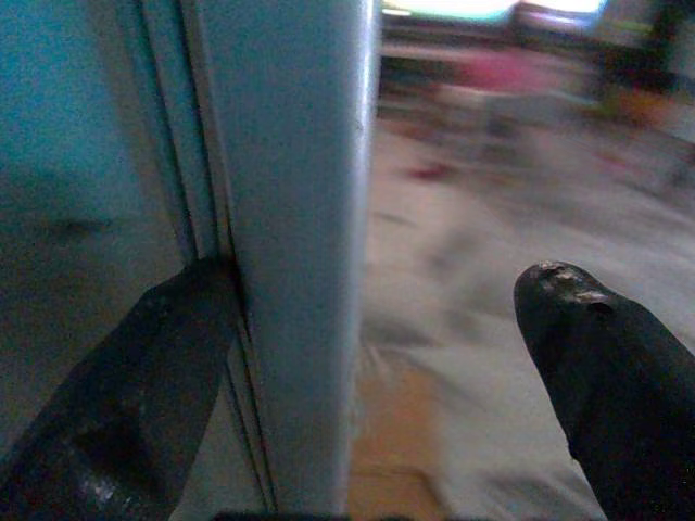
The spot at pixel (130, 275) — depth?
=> It's roughly 97 millimeters from the lens.
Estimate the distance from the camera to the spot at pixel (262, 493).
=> I'd say 157 millimeters.
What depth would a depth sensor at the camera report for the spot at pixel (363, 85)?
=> Roughly 77 millimeters from the viewpoint.
